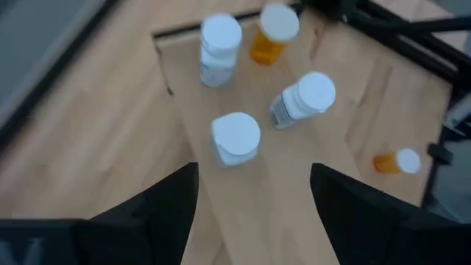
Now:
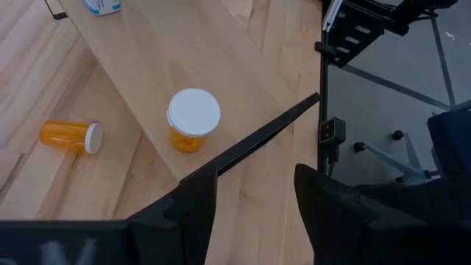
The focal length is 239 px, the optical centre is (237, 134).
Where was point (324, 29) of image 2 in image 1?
[447, 125]
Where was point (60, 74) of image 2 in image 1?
[166, 157]
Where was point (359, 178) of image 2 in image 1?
hidden
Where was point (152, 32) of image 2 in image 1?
[271, 188]
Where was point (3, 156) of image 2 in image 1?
hidden
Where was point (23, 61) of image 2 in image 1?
[139, 140]
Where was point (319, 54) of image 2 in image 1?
[430, 158]
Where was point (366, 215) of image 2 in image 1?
on the gripper
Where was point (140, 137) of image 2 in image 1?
hidden
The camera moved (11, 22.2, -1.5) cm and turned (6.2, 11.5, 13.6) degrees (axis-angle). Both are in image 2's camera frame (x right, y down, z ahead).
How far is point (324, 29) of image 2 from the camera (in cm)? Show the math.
Match in image 1: (447, 125)
Lens distortion: small
Corrected for the turn = (447, 125) rotated by (-6.2, -11.5, -13.6) degrees = (369, 113)
Parallax in y = 113 − 29 = 84 px
Pixels from centre = 113 − 134 = -21 px
Depth = (focal length × move down − pixels from centre × move ahead) ÷ parallax = (239 × 22.2 − (-21) × (-1.5)) ÷ 84 = (5305.8 − 31.5) ÷ 84 = 5274.3 ÷ 84 = 62.8 cm
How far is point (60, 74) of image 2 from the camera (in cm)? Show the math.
Match in image 1: (166, 157)
Lens distortion: small
Corrected for the turn = (166, 157) rotated by (-6.2, -11.5, -13.6) degrees = (120, 210)
Parallax in y = 210 − 74 = 136 px
Pixels from centre = 210 − 134 = 76 px
Depth = (focal length × move down − pixels from centre × move ahead) ÷ parallax = (239 × 22.2 − 76 × (-1.5)) ÷ 136 = (5305.8 − (-114)) ÷ 136 = 5419.8 ÷ 136 = 39.9 cm
